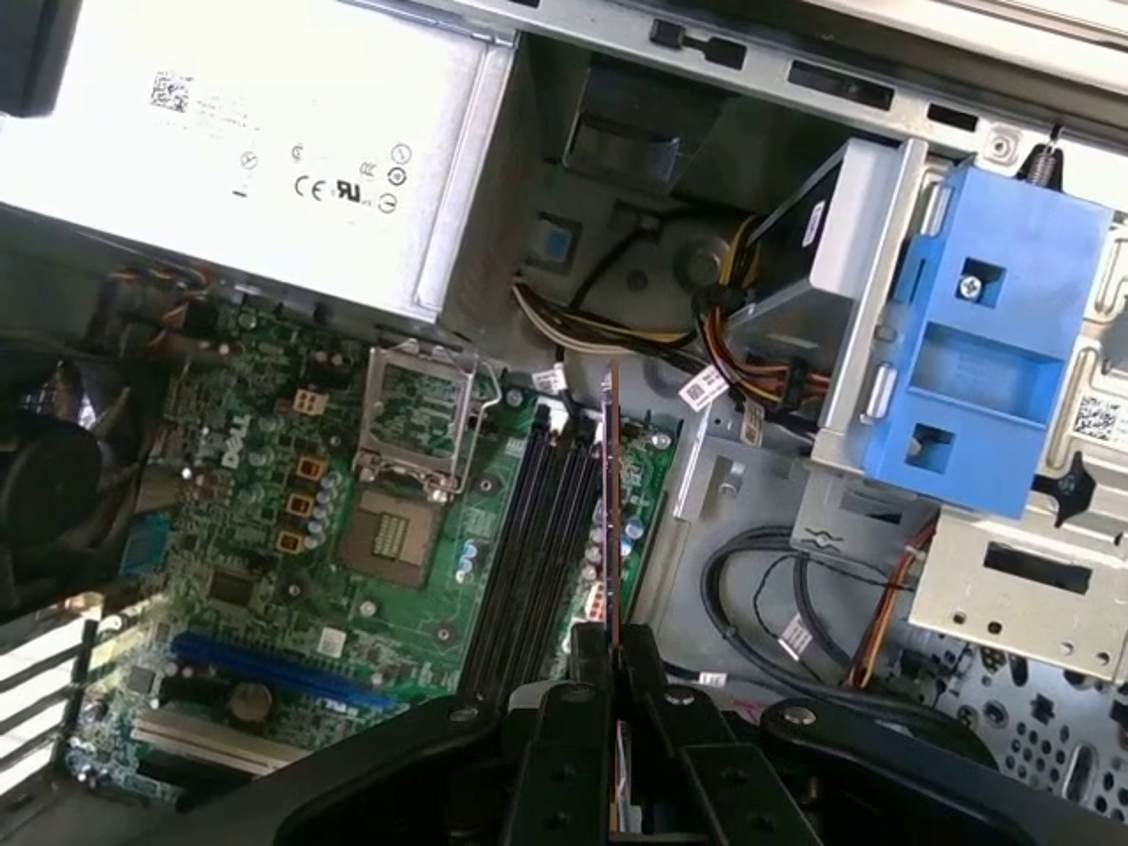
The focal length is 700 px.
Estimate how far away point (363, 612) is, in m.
0.330
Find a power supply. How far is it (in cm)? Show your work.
Position in the image: (249, 141)
Endpoints: (65, 74), (451, 180)
Size in the image = sqrt((451 - 65)^2 + (180 - 74)^2) = 400 px
Physical size: about 10.7 cm
Depth = focal length * physical size / size in the image = 700 * 10.7 / 400 = 18.7 cm
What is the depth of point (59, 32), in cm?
18.4
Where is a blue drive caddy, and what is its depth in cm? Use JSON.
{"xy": [963, 353], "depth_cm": 17.9}
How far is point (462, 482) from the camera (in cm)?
32.6
